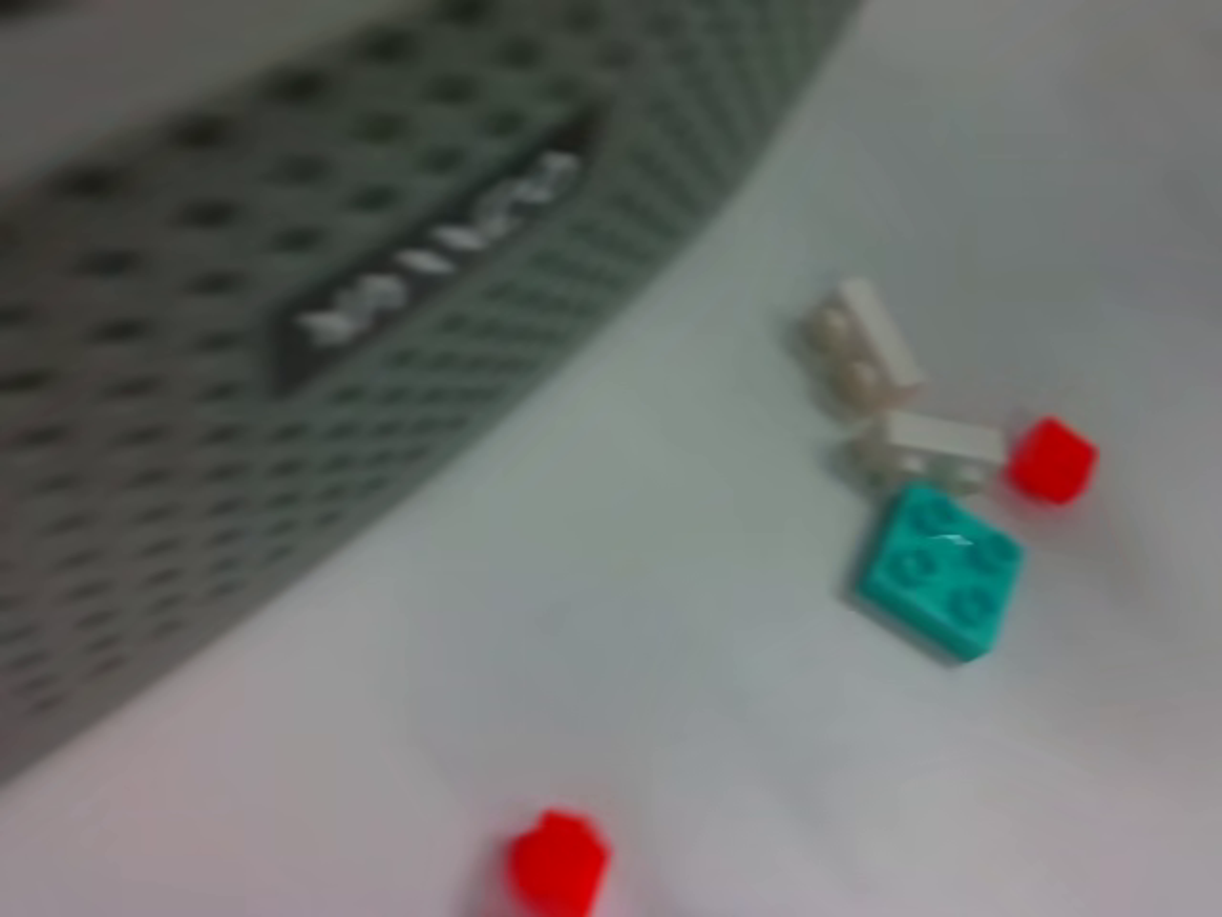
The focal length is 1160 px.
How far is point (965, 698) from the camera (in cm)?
26.4
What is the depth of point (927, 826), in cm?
24.7
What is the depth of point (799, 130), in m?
0.331
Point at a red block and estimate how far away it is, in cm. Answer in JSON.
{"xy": [1054, 459], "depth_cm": 29.1}
